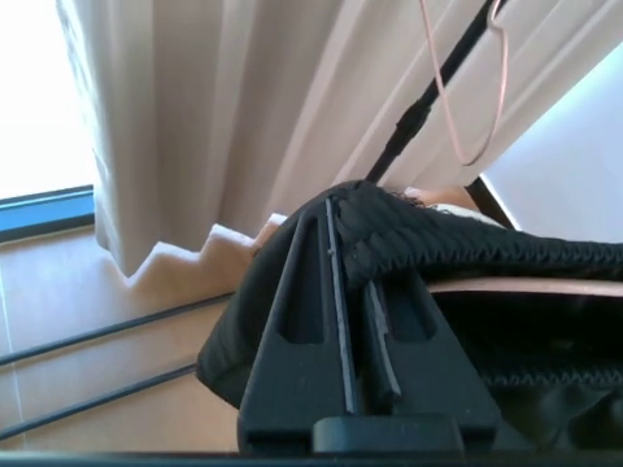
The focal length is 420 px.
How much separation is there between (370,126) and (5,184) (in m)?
0.97

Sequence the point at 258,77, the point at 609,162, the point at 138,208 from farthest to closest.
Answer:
the point at 609,162, the point at 138,208, the point at 258,77

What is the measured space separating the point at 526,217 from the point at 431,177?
60.6 centimetres

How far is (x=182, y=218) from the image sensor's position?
108.8 centimetres

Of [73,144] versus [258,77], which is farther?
[73,144]

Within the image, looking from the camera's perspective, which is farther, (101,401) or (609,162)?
(609,162)

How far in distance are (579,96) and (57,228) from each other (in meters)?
1.68

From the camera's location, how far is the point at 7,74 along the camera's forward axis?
34.08 inches

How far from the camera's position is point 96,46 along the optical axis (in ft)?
1.90

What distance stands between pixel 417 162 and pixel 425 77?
394 mm

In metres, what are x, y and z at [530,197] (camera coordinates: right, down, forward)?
(0.856, -0.140, 1.651)

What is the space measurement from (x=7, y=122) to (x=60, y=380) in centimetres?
62.9

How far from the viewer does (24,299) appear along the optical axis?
110.1cm

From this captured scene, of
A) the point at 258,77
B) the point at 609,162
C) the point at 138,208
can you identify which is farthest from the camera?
the point at 609,162

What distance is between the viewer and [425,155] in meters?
1.20

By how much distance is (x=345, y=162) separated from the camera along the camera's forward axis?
1.04 m

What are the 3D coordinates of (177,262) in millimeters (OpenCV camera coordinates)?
(-405, 88, 1274)

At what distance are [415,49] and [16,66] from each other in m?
0.80

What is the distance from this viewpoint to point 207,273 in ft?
4.21

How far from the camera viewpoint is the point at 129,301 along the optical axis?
1178 millimetres

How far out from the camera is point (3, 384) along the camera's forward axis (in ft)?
3.26

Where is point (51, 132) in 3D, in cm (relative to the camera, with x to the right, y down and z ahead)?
(-62.9, -24.4, 101.5)

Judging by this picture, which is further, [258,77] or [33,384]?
[33,384]
